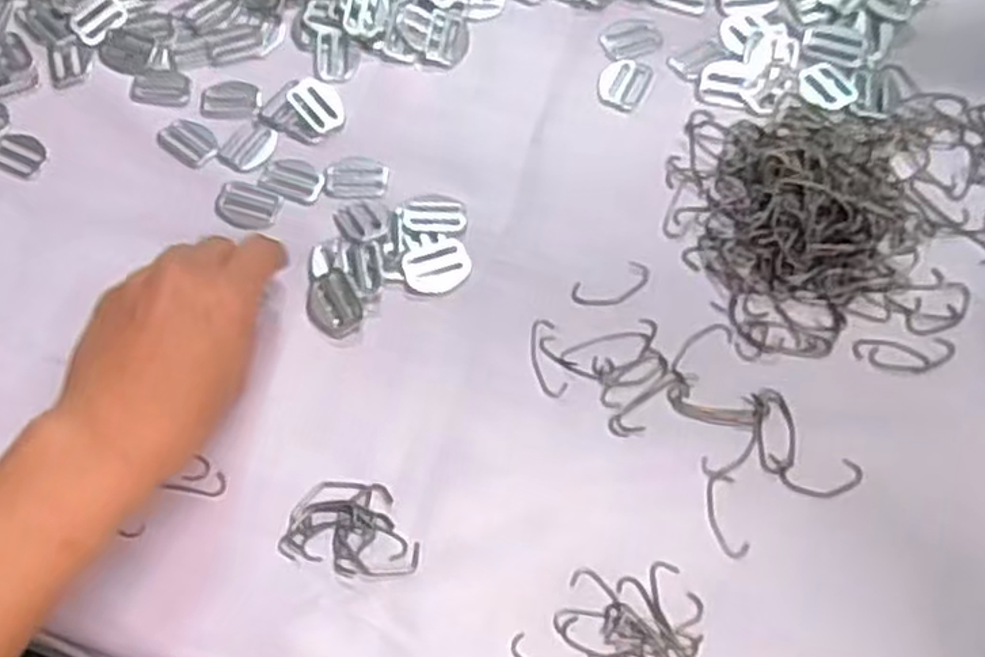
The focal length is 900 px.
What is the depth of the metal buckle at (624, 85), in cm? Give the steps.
Opposite edges: (633, 59), (613, 109)
Physical size ≈ 2.9 cm
Size in pixels = √((633 - 613)² + (109 - 59)²) = 54 px
Distance from the camera = focal length × physical size / size in pixels = 900 × 2.9 / 54 = 48.3 cm
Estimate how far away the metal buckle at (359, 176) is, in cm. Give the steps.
Opposite edges: (325, 179), (388, 179)
Physical size ≈ 3.3 cm
Size in pixels = 388 - 325 = 63 px
Distance from the camera = focal length × physical size / size in pixels = 900 × 3.3 / 63 = 47.1 cm
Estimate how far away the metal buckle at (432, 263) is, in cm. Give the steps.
Opposite edges: (400, 266), (472, 266)
Physical size ≈ 3.5 cm
Size in pixels = 472 - 400 = 72 px
Distance from the camera = focal length × physical size / size in pixels = 900 × 3.5 / 72 = 43.8 cm
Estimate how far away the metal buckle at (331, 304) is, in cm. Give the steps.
Opposite edges: (335, 268), (335, 339)
Physical size ≈ 3.4 cm
Size in pixels = 339 - 268 = 71 px
Distance from the camera = focal length × physical size / size in pixels = 900 × 3.4 / 71 = 43.1 cm
